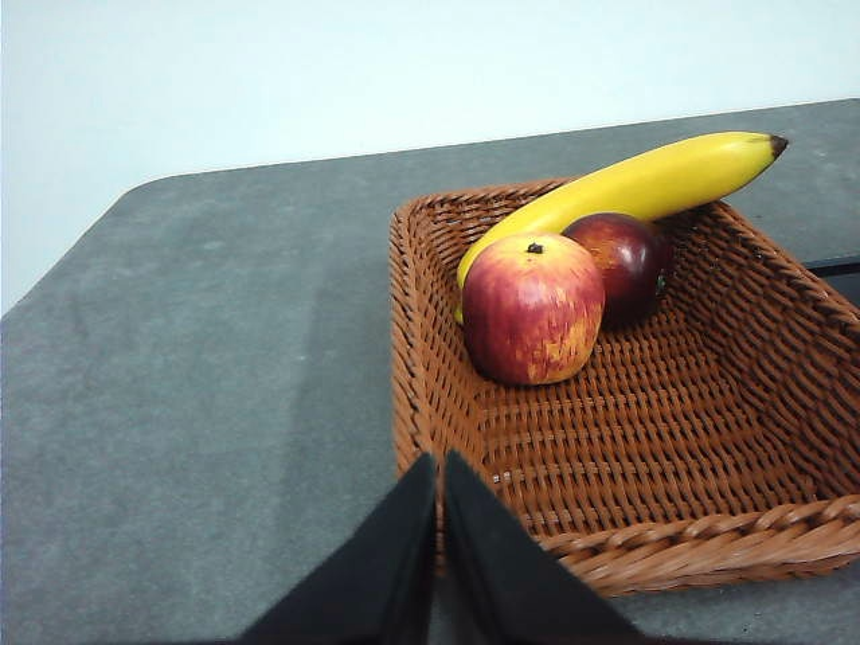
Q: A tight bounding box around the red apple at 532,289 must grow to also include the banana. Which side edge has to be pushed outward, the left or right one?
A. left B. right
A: B
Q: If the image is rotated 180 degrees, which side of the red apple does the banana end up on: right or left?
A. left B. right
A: A
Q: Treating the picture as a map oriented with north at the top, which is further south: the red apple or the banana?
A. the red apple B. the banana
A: A
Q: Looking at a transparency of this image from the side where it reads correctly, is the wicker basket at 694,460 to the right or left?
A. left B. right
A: B
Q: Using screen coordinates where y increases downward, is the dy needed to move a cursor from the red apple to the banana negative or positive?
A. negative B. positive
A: A
